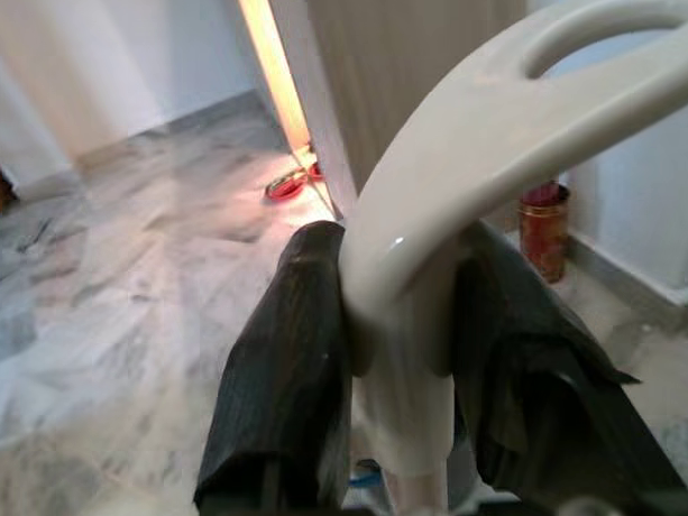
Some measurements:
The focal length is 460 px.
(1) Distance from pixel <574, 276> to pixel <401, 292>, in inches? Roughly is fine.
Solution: Approximately 46 in
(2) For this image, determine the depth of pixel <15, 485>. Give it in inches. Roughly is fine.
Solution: Approximately 42 in
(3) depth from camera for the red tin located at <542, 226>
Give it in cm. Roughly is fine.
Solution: Approximately 99 cm
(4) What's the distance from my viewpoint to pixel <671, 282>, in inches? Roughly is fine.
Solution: Approximately 35 in
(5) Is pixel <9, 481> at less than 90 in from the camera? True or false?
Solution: True
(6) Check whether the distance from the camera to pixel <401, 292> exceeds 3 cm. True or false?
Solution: True
